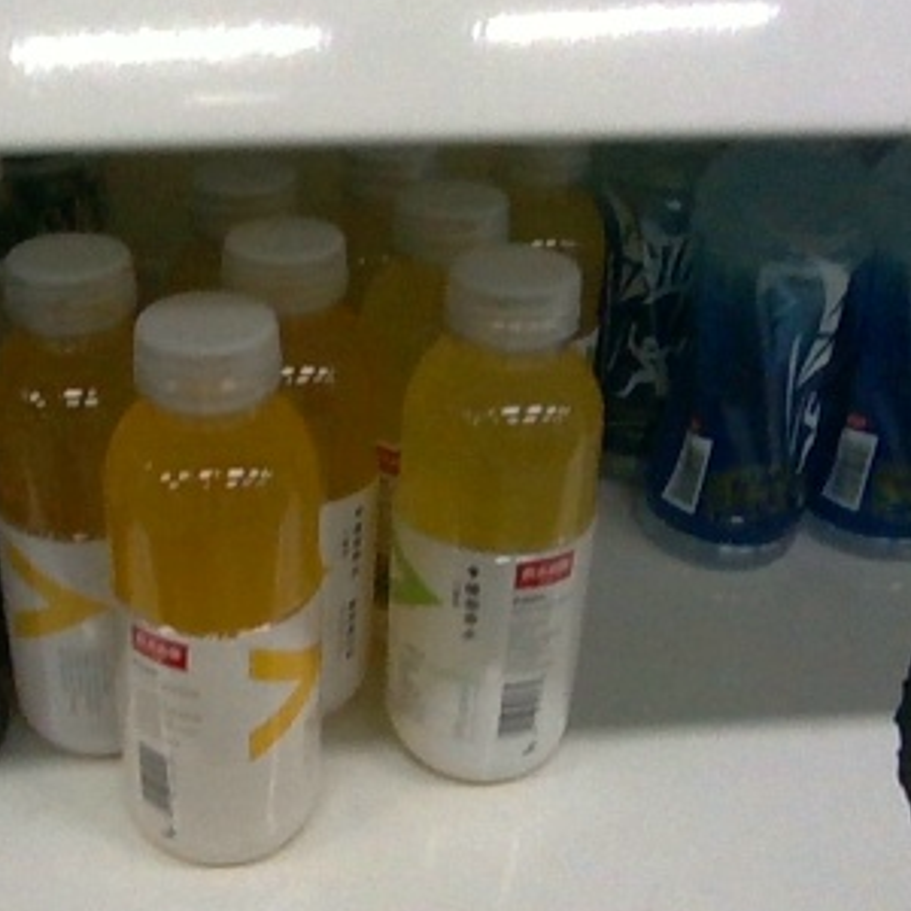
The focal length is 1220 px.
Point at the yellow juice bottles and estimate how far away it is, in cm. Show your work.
Pixel: (220, 575)
Edge pixels: (113, 580), (323, 580)
Span in pixels = 323 - 113 = 210 px
Real span ≈ 6.1 cm
Depth = focal length · real span / span in pixels = 1220 · 6.1 / 210 = 35.4 cm
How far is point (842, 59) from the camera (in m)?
0.20
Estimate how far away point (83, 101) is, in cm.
19.8
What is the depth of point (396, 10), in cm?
19.9
